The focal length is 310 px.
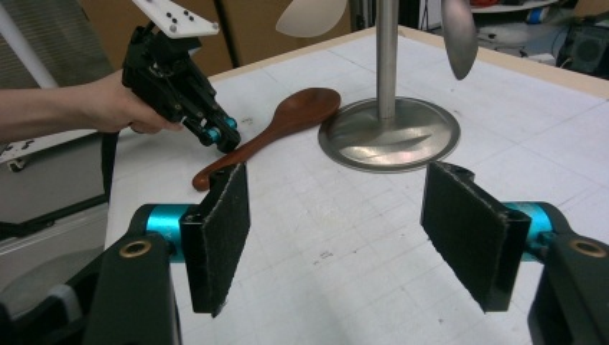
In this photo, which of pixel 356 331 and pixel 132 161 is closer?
pixel 356 331

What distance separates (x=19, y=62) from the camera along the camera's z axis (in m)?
2.064

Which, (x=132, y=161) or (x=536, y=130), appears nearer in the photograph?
(x=536, y=130)

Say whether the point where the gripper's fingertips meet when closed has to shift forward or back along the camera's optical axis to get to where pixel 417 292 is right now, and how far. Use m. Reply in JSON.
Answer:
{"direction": "forward", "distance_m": 0.082}

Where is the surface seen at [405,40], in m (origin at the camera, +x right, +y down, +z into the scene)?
(0.177, -0.229, 0.545)

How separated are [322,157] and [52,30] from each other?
8.700 ft

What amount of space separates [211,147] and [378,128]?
19.4cm

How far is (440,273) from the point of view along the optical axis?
0.660 feet

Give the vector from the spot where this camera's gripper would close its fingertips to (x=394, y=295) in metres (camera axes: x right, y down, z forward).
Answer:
(0.047, 0.071, 0.083)

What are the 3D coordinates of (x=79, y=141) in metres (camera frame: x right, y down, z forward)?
(-1.368, -0.182, 1.883)

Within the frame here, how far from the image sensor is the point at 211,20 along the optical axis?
172.5 cm

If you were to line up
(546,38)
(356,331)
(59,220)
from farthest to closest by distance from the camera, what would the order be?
(546,38) → (59,220) → (356,331)

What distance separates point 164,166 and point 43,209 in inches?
58.31

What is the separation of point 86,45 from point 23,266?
172.8 centimetres

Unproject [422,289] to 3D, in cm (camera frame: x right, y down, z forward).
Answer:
(7.4, 7.4, 19.5)

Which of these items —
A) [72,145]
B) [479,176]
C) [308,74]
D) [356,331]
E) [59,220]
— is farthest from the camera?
[72,145]

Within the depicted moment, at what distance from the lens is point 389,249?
22.2cm

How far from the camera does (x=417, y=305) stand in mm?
188

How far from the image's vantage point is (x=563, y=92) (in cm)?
34.2

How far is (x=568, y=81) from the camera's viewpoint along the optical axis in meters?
0.387

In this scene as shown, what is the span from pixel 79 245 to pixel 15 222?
45.9 cm

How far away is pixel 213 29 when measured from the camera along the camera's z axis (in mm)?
304

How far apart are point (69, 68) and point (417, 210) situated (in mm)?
2791

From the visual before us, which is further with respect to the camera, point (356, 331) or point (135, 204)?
point (135, 204)

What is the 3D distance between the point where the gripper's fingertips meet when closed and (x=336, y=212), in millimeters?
150

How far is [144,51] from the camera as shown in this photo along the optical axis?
0.996 ft

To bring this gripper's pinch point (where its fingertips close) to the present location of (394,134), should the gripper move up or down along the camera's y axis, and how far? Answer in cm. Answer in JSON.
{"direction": "up", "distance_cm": 4.5}
